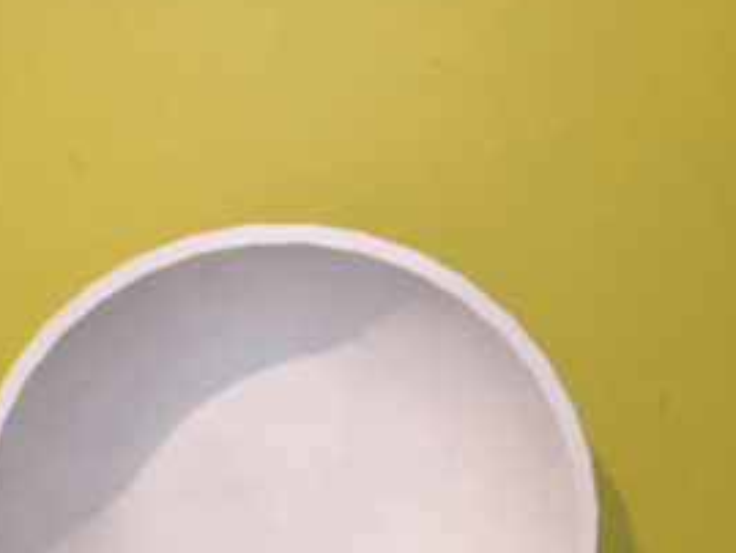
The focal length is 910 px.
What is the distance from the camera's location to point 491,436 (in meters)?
0.170

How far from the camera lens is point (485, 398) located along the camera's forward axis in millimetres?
167

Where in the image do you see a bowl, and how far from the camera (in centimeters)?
(285, 477), 17.8 centimeters

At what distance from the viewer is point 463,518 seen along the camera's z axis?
0.583 ft

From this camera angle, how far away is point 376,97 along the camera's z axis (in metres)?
0.174

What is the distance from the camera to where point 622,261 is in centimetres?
18.5
